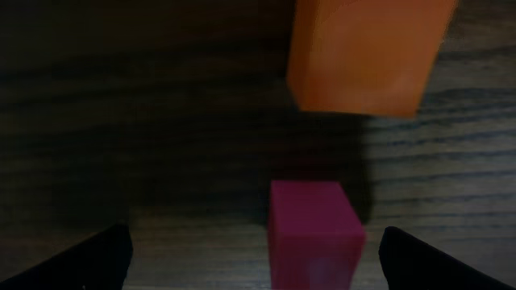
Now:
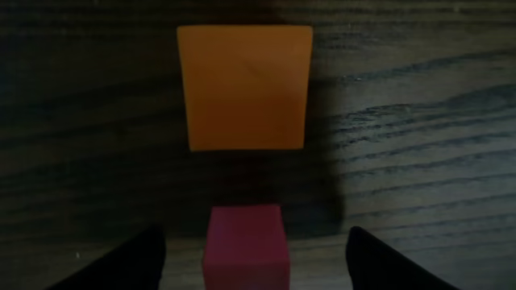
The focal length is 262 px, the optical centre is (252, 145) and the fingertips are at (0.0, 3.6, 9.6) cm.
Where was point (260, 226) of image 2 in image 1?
[324, 202]
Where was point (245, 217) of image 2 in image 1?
[306, 193]
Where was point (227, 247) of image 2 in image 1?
[297, 220]
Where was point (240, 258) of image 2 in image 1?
[314, 232]
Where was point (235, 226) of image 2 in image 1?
[298, 201]
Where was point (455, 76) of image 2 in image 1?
out of view
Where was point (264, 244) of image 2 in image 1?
[333, 219]
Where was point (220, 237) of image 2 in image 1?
[286, 210]
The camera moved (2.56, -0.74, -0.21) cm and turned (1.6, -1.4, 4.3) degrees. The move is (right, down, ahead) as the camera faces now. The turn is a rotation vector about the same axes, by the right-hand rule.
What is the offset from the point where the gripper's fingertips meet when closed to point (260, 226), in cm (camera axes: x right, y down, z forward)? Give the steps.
Match in image 1: (324, 202)
Lens distortion: small
With the camera's turn undone = (324, 202) rotated by (-1.6, 1.4, -4.3) degrees = (336, 204)
Parallax in x = 336 - 260 = 76 px
Pixels from centre = 336 - 252 = 84 px
Depth = (focal length * move right - pixels from centre * move ahead) / parallax = (262 * 2.56 - 84 * (-0.21)) / 76 = (670.72 - (-17.64)) / 76 = 688.36 / 76 = 9.1 cm
Right of the camera = (x - centre x) * depth / focal length = (260 - 252) * 9.1 / 262 = 0.3 cm
Down from the camera = (y - centre y) * depth / focal length = (226 - 145) * 9.1 / 262 = 2.8 cm
Offset = (right, down, depth) - fingertips = (0.3, 2.8, 9.1) - (0.0, 3.6, 9.6) = (0.3, -0.8, -0.5) cm
Between the fingers? yes
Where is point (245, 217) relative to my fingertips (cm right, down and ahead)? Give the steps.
Match in image 1: (306, 193)
Lens distortion: small
With the camera's turn undone = (306, 193) rotated by (-1.6, 1.4, -4.3) degrees = (317, 196)
Parallax in x = 317 - 245 = 72 px
Pixels from centre = 317 - 252 = 65 px
Depth = (focal length * move right - pixels from centre * move ahead) / parallax = (262 * 2.56 - 65 * (-0.21)) / 72 = (670.72 - (-13.65)) / 72 = 684.37 / 72 = 9.5 cm
Right of the camera = (x - centre x) * depth / focal length = (245 - 252) * 9.5 / 262 = -0.3 cm
Down from the camera = (y - centre y) * depth / focal length = (217 - 145) * 9.5 / 262 = 2.6 cm
Offset = (right, down, depth) - fingertips = (-0.3, 2.6, 9.5) - (0.0, 3.6, 9.6) = (-0.3, -1.0, -0.1) cm
Between the fingers? yes
